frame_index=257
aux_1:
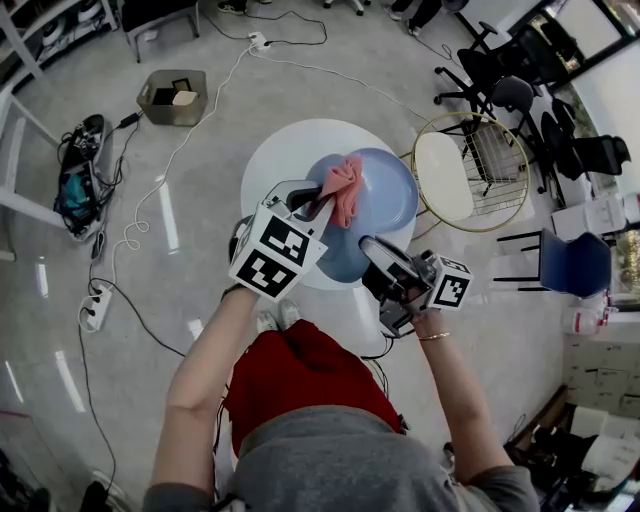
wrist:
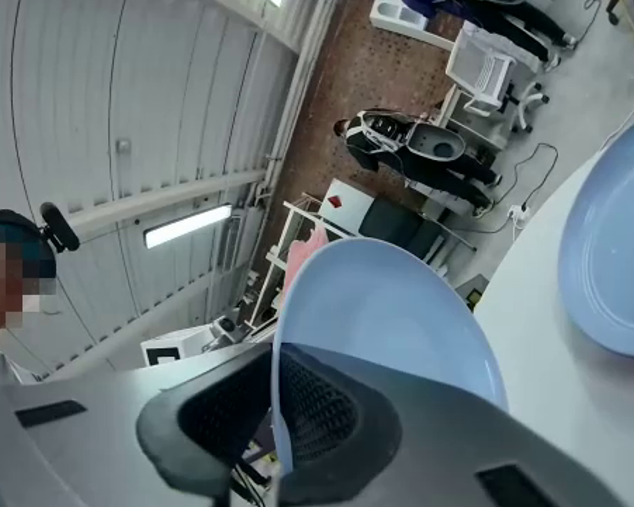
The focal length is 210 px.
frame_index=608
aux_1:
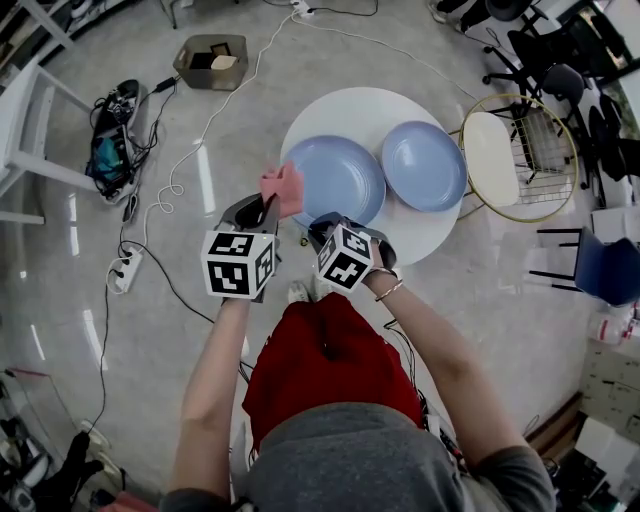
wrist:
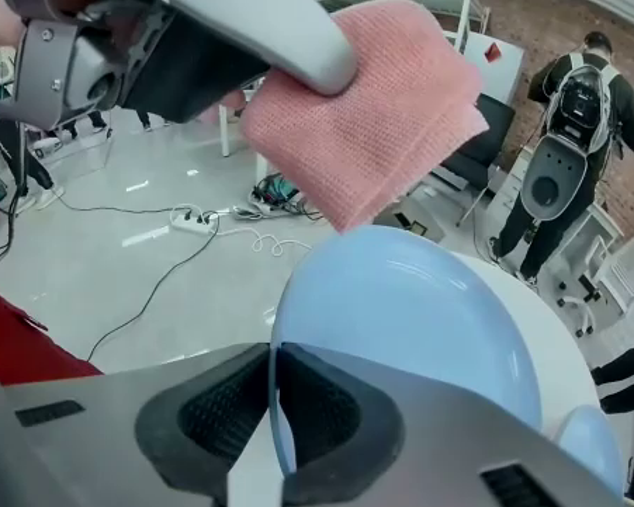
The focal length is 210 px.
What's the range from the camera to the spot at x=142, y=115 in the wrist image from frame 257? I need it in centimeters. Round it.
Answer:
116 centimeters
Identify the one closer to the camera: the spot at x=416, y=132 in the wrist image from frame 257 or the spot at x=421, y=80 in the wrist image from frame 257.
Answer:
The spot at x=416, y=132 in the wrist image from frame 257
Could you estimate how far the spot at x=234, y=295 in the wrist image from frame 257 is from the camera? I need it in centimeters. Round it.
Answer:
483 centimeters
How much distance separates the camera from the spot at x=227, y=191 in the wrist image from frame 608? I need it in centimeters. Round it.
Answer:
135 centimeters
